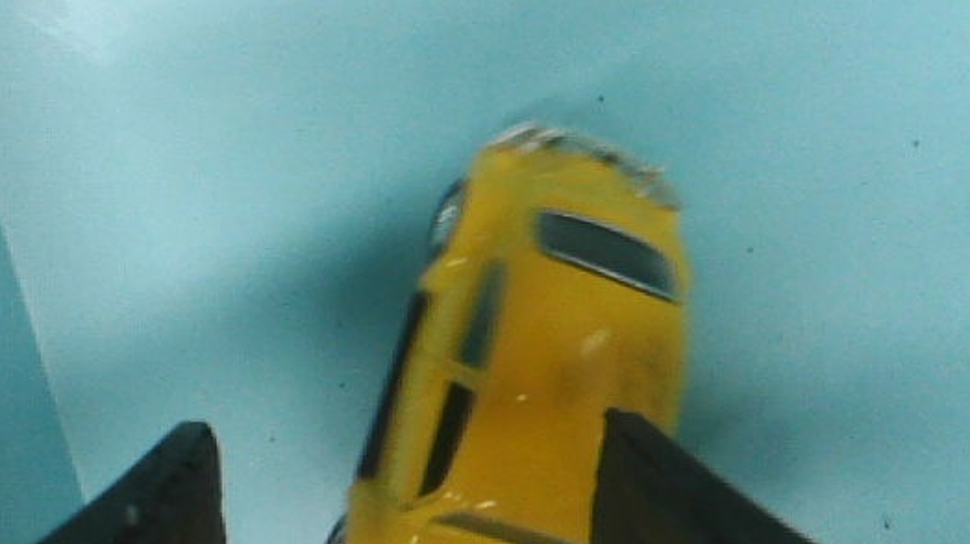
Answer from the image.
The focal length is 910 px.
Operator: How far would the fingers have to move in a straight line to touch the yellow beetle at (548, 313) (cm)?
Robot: Close to 4.9 cm.
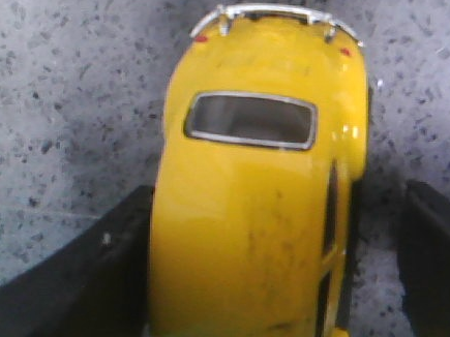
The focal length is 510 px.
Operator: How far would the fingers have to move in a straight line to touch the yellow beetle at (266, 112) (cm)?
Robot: Close to 4.0 cm.
